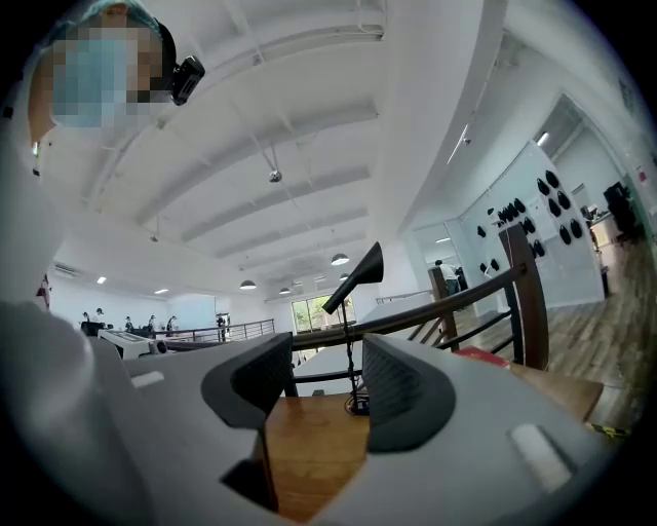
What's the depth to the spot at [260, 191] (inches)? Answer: 124.2 in
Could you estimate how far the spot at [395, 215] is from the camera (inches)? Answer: 109.2 in
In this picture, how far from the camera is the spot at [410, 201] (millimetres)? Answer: 2056 mm
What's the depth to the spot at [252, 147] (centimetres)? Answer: 208.9 cm
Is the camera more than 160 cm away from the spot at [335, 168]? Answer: Yes
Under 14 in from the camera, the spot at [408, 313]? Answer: No
